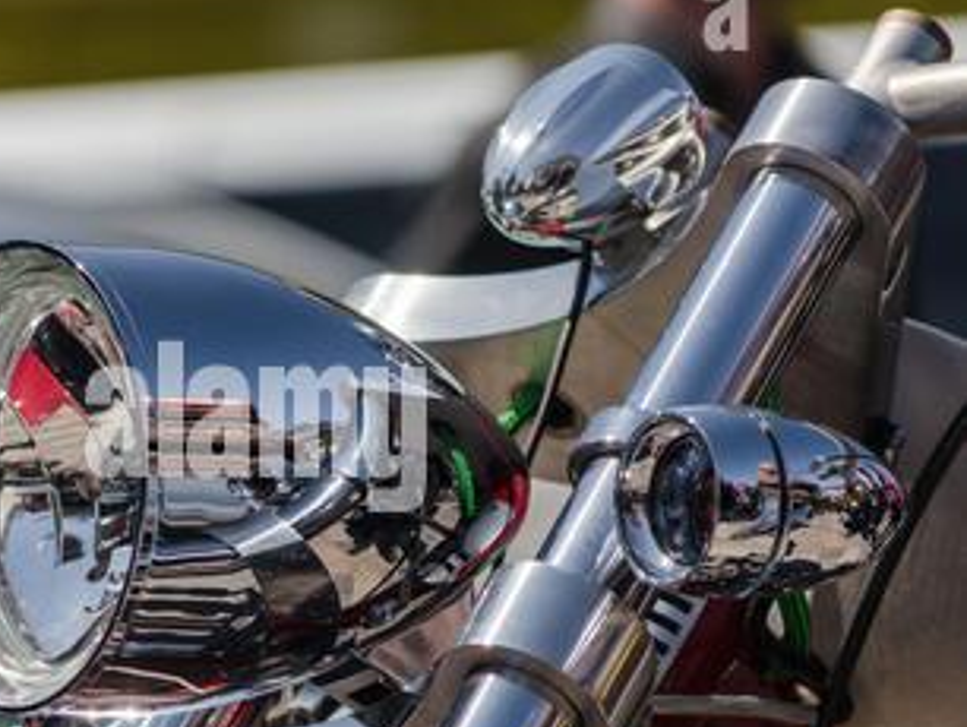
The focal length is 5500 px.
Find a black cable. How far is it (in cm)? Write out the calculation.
Pixel: (560, 352)
Edge pixels: (529, 459), (589, 244)
Size in pixels = √((589 − 529)² + (459 − 244)²) = 223 px
Real size ≈ 9.0 cm
Depth = focal length × real size / size in pixels = 5500 × 9.0 / 223 = 222.0 cm
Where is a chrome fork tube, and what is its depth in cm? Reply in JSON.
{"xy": [504, 706], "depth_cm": 193.9}
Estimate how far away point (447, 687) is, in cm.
197.4
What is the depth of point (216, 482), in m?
1.952
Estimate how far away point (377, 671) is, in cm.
205.0
